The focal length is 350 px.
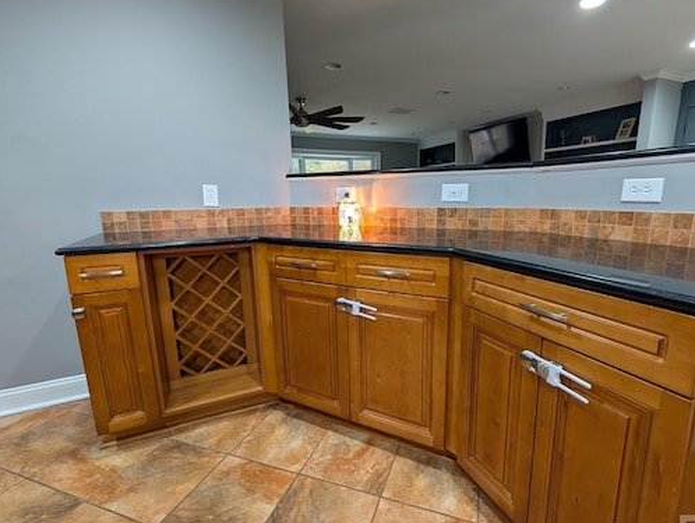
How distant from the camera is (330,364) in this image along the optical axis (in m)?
1.52

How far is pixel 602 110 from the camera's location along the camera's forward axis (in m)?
4.63

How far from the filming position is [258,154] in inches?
82.9

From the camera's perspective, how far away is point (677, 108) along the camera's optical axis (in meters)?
4.06

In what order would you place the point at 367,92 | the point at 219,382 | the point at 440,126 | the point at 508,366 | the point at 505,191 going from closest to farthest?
the point at 508,366 < the point at 505,191 < the point at 219,382 < the point at 367,92 < the point at 440,126

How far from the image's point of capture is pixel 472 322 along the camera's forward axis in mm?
1109

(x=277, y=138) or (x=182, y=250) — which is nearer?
(x=182, y=250)

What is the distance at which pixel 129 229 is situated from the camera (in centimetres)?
193

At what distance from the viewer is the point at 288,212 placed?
7.17ft

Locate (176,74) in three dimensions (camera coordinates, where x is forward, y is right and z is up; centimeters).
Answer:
(192, -88, 98)

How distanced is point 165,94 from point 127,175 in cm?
46

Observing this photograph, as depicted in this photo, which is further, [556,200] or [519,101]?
[519,101]

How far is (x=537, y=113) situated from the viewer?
18.3 feet

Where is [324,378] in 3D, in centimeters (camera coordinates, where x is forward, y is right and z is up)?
(156, -9, -52)

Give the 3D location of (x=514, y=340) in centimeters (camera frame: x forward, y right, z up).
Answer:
(94, 47, -22)

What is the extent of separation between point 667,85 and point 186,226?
5468 millimetres

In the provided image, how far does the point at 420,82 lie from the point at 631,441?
4378mm

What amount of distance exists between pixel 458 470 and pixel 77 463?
1524 millimetres

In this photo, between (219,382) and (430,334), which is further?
(219,382)

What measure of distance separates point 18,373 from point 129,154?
1.22 m

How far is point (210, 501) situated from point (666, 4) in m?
4.05

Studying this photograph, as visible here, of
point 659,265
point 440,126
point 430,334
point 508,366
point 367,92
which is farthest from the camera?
point 440,126

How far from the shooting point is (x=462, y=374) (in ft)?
3.90
